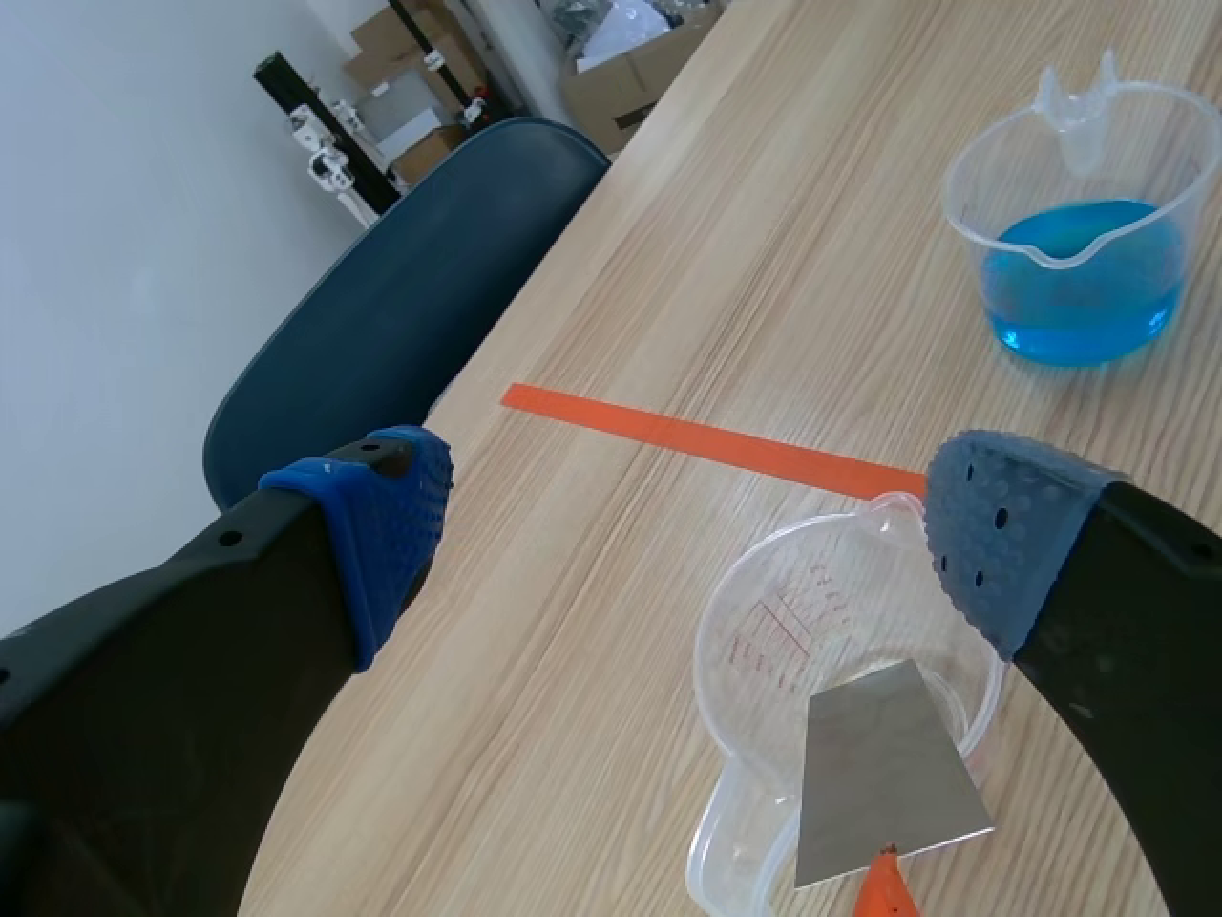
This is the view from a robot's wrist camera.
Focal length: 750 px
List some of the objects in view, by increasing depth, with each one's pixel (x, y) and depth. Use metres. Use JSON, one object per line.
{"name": "metal scraper", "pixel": [883, 768], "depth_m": 0.201}
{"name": "clear plastic measuring cup", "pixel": [818, 604], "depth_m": 0.283}
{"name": "clear plastic measuring cup", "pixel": [1077, 216], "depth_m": 0.347}
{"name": "orange strip", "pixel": [848, 476], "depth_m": 0.360}
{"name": "dark blue chair", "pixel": [405, 308], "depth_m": 0.630}
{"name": "cardboard box", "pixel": [428, 153], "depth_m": 2.095}
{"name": "cardboard box", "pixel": [610, 102], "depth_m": 2.141}
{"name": "cardboard box", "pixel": [424, 123], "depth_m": 2.161}
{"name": "cardboard box", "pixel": [388, 48], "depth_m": 2.208}

